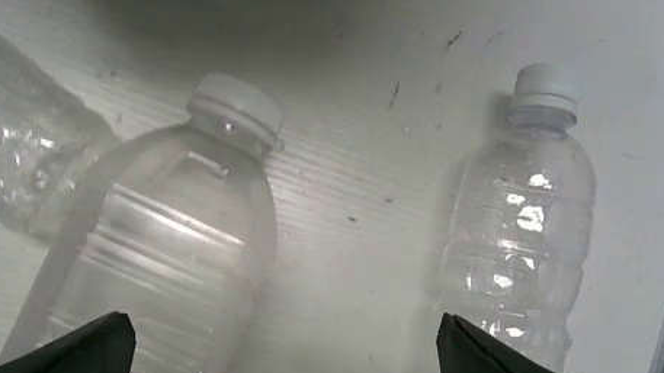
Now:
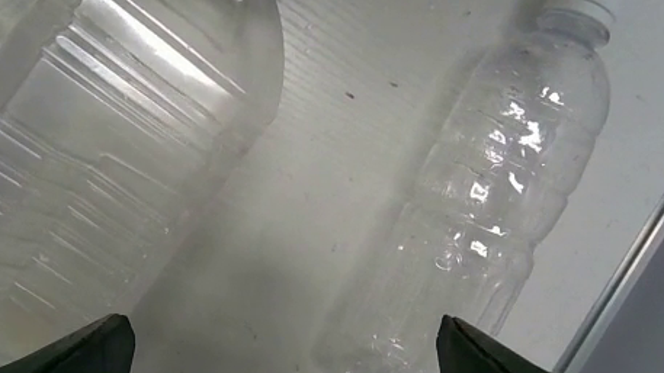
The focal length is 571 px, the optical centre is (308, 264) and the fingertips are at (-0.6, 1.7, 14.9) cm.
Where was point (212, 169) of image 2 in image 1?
[231, 312]
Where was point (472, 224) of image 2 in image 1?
[504, 313]
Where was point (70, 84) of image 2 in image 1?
[103, 271]
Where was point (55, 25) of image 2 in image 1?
[86, 227]
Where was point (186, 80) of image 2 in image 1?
[195, 246]
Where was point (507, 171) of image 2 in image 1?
[521, 257]
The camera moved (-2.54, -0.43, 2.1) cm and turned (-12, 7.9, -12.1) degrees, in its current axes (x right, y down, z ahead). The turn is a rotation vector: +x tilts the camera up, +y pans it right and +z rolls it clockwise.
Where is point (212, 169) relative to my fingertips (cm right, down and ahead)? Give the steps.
In image 1: (231, 312)
Lens distortion: small
With the camera's turn undone = (231, 312) rotated by (12, -7.9, 12.1) degrees = (152, 166)
Shift in x = 152 - 212 = -60 px
Pixels from centre = 152 - 308 = -156 px
Depth = (focal length · move right - pixels from centre · move ahead) / shift = (571 · (-2.54) - (-156) · 2.1) / (-60) = (-1450.34 - (-327.6)) / (-60) = -1122.74 / (-60) = 18.7 cm
Right of the camera = (x - centre x) · depth / focal length = (212 - 308) · 18.7 / 571 = -3.1 cm
Down from the camera = (y - centre y) · depth / focal length = (169 - 264) · 18.7 / 571 = -3.1 cm
Offset = (right, down, depth) - fingertips = (-3.1, -3.1, 18.7) - (-0.6, 1.7, 14.9) = (-2.5, -4.8, 3.8) cm
Would closing now pinch that exact spot? no
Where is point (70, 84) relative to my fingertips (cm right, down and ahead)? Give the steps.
In image 1: (103, 271)
Lens distortion: small
With the camera's turn undone = (103, 271) rotated by (12, -7.9, 12.1) degrees = (18, 91)
Shift in x = 18 - 70 = -52 px
Pixels from centre = 18 - 308 = -290 px
Depth = (focal length · move right - pixels from centre · move ahead) / shift = (571 · (-2.54) - (-290) · 2.1) / (-52) = (-1450.34 - (-609)) / (-52) = -841.34 / (-52) = 16.2 cm
Right of the camera = (x - centre x) · depth / focal length = (70 - 308) · 16.2 / 571 = -6.8 cm
Down from the camera = (y - centre y) · depth / focal length = (84 - 264) · 16.2 / 571 = -5.1 cm
Offset = (right, down, depth) - fingertips = (-6.8, -5.1, 16.2) - (-0.6, 1.7, 14.9) = (-6.2, -6.8, 1.3) cm
Would closing now pinch that exact spot? no
